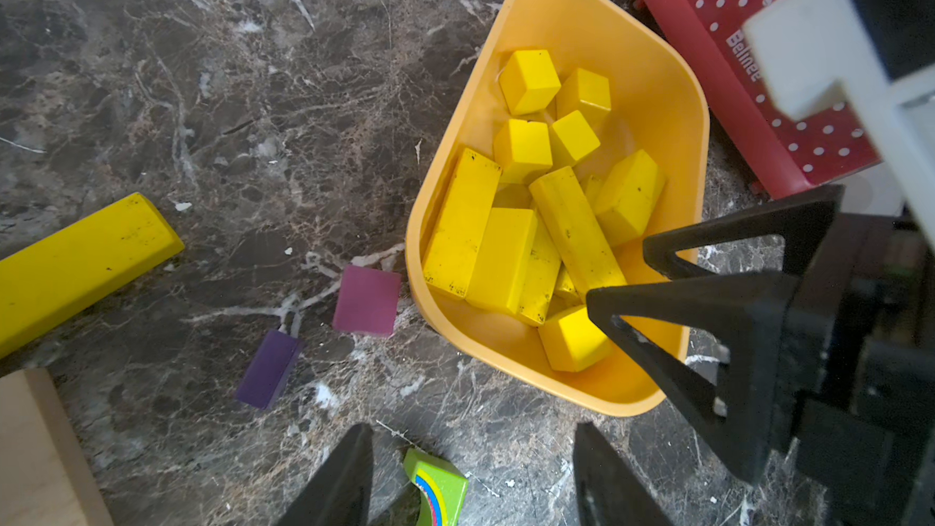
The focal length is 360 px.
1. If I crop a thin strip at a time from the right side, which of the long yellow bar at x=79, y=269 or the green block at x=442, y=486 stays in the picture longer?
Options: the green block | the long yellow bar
the long yellow bar
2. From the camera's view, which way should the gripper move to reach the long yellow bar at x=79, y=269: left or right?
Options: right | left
left
